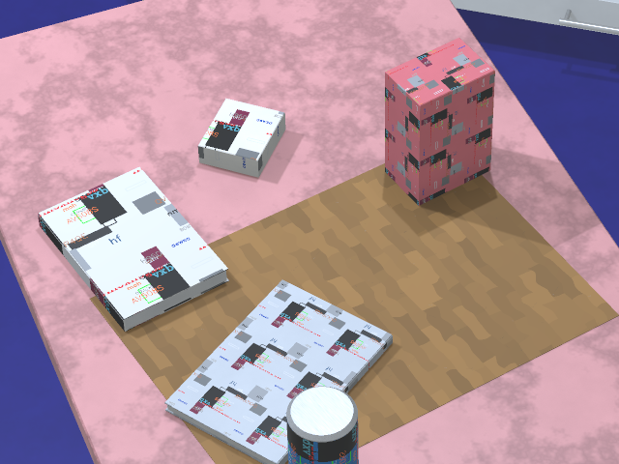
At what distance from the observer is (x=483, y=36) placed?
4.065 meters

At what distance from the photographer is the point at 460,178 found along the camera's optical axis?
97.63 inches

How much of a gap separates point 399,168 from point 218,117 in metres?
0.216

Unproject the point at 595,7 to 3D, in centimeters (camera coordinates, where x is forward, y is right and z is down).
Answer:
(387.0, 48.1, -37.8)

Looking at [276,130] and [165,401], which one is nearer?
[165,401]

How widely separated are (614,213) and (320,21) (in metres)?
1.195

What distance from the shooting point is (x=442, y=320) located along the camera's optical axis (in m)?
2.353

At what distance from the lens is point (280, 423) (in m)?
2.248

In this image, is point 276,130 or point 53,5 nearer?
point 276,130

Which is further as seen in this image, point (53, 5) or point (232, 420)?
point (53, 5)

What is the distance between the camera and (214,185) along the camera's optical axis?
249.9 centimetres

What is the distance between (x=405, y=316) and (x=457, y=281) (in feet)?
0.240

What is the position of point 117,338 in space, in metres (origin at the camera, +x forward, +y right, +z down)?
(2.347, -0.196, 0.109)

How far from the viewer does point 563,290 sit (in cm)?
237.8

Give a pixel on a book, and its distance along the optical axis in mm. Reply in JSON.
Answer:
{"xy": [276, 369], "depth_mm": 2296}

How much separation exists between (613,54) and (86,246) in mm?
1815

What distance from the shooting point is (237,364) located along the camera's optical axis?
2302 mm

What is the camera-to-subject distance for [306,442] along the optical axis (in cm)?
210.2
